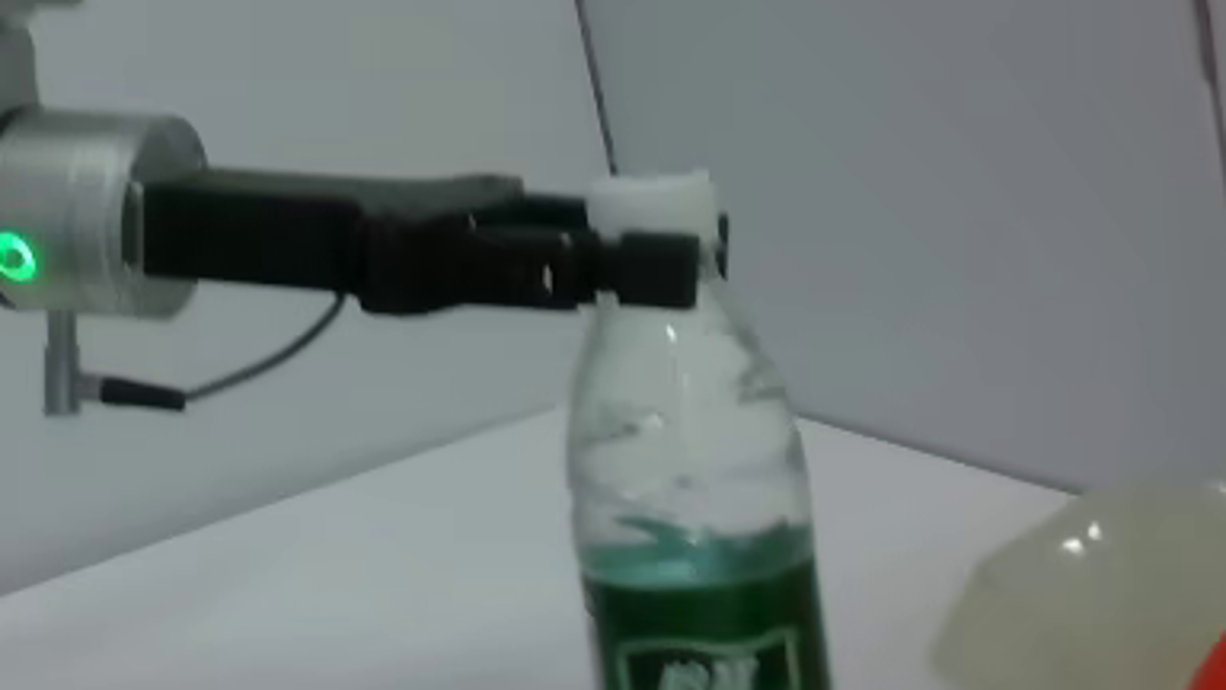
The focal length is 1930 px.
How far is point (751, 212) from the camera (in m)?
0.903
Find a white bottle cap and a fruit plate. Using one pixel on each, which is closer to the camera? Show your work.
White bottle cap: pixel (624, 202), depth ≈ 45.8 cm
Fruit plate: pixel (1087, 624), depth ≈ 56.1 cm
Depths: 45.8 < 56.1
Closer: white bottle cap
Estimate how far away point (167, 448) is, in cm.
94.7
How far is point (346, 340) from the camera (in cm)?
97.1
